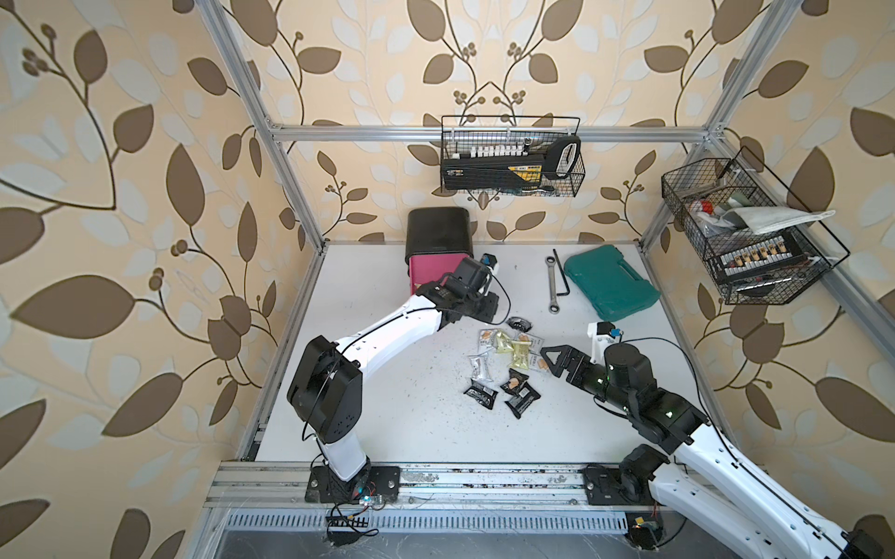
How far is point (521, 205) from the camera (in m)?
1.15
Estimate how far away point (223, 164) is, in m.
0.79
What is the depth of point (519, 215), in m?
1.17
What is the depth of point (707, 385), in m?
0.95
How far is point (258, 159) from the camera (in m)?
0.94
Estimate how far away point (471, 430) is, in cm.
83.7
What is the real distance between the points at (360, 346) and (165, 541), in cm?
58.9
